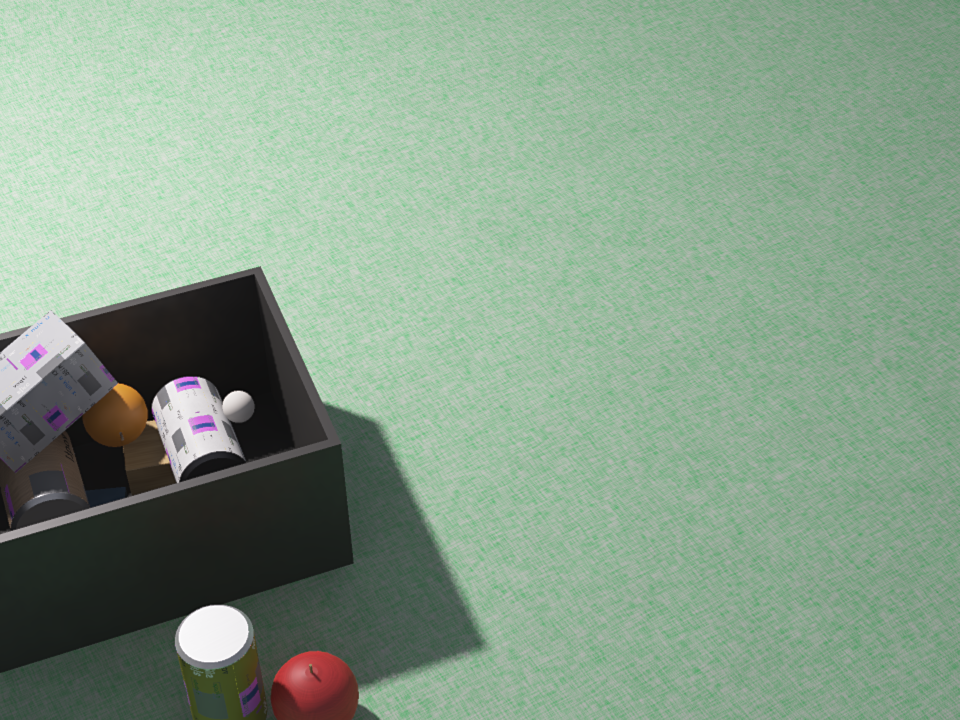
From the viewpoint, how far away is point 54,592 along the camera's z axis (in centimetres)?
147.7

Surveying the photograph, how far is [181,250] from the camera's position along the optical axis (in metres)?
1.942

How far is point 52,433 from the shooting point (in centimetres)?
155.4

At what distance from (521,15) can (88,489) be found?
97.0cm

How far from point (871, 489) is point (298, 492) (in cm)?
57.7

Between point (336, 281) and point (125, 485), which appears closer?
point (125, 485)

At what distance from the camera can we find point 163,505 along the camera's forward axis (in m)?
1.455

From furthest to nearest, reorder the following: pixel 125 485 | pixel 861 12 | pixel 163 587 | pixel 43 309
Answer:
1. pixel 861 12
2. pixel 43 309
3. pixel 125 485
4. pixel 163 587

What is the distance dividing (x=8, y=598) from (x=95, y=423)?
203 millimetres

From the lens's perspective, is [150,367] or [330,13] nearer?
[150,367]

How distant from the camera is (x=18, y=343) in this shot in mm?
1548

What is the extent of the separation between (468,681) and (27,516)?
0.431m

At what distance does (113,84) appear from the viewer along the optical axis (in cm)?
218.3

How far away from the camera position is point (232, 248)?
1.943 m

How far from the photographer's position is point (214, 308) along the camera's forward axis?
1.663 metres

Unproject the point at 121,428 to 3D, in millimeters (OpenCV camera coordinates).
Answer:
(-343, 66, 1594)

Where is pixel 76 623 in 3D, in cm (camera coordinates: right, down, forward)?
(-36.7, 24.0, 151.5)
